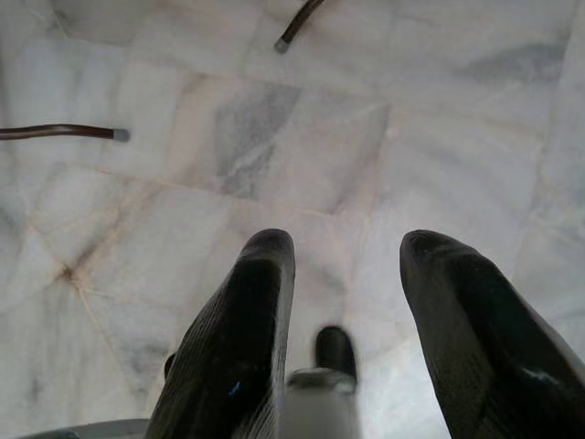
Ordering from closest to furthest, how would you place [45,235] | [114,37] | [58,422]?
[58,422] < [45,235] < [114,37]

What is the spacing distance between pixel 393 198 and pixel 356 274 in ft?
0.514

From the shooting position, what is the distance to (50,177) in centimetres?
80.6

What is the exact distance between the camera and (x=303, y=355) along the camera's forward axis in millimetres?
645

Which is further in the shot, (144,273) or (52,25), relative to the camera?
(52,25)

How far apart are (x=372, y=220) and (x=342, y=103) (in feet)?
0.802

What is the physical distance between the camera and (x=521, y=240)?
2.083ft

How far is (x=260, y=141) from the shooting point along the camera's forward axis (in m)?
0.744

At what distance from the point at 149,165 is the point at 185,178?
9.0cm

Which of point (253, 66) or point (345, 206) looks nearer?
point (345, 206)

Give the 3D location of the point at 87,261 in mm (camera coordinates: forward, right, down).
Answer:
(737, -414, 92)

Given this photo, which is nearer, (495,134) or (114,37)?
(495,134)

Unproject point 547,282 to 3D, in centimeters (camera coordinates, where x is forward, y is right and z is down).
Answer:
(61.5, 42.0, 11.2)

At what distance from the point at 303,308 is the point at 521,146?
1.610ft

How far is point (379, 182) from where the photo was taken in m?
0.692

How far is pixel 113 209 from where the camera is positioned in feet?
2.482

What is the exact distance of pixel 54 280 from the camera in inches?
29.08

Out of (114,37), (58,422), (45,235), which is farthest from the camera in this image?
(114,37)

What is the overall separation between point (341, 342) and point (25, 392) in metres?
0.604

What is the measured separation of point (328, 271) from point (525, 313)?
2.019 ft

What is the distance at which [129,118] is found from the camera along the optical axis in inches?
32.03

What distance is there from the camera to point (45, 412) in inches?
26.99

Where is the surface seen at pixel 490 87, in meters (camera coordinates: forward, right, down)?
(0.708, 0.374, -0.244)
